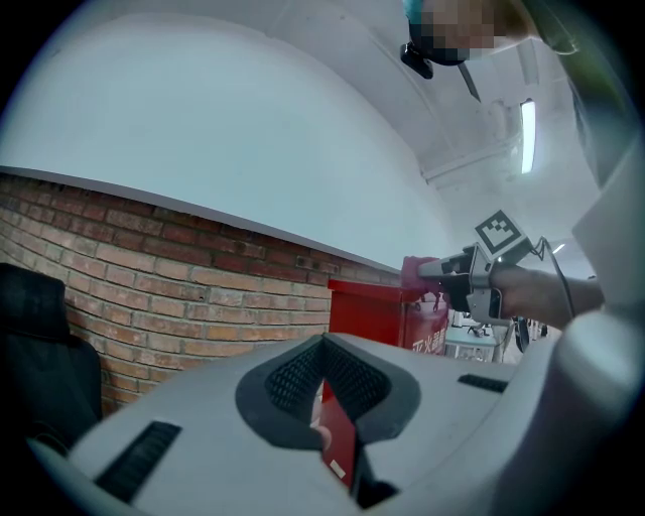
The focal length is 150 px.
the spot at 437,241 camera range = 1.626 metres
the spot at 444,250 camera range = 1.875 metres
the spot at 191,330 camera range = 0.358 metres
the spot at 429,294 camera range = 0.282 metres
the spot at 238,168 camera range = 0.374 metres
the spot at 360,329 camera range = 0.271 metres
